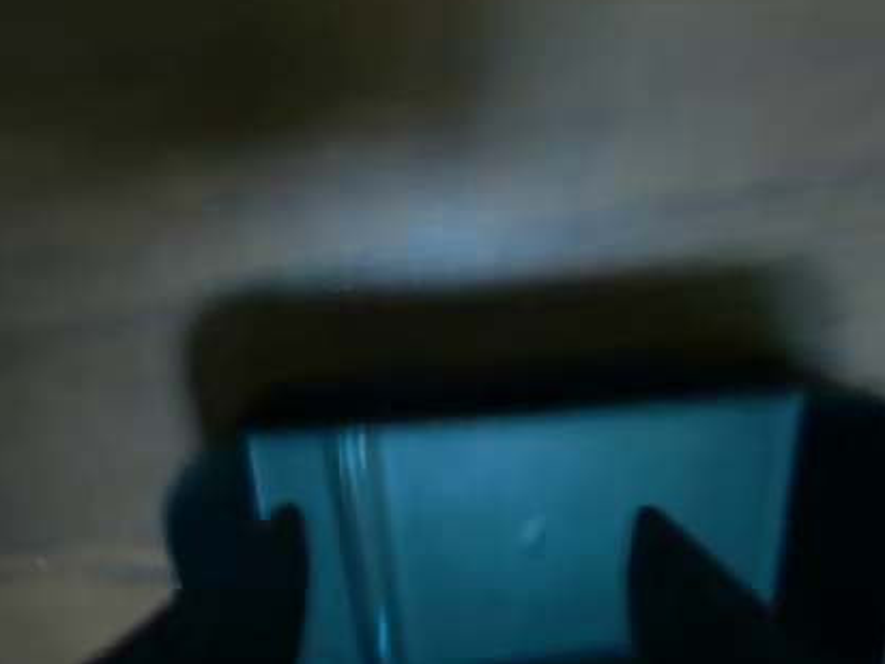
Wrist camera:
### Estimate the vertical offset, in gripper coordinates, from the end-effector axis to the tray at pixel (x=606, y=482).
7.3 cm down

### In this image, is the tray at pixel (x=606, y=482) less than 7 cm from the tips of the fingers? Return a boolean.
false

